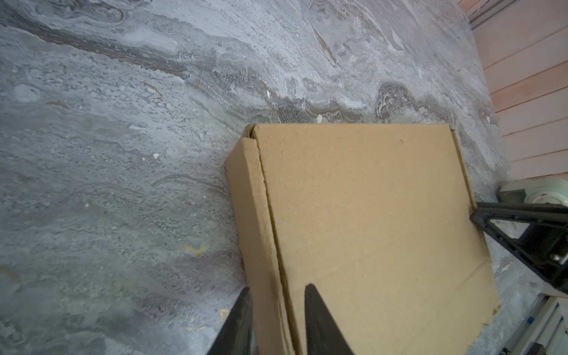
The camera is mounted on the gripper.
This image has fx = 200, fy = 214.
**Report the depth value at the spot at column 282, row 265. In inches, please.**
4.4 in

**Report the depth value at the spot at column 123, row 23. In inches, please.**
5.6 in

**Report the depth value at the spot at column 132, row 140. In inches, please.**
5.2 in

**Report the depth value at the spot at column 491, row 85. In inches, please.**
22.7 in

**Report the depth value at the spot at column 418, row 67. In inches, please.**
14.0 in

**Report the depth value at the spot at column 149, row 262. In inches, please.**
5.0 in

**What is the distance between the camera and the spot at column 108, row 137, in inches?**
5.0 in

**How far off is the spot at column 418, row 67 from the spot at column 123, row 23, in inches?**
16.9 in

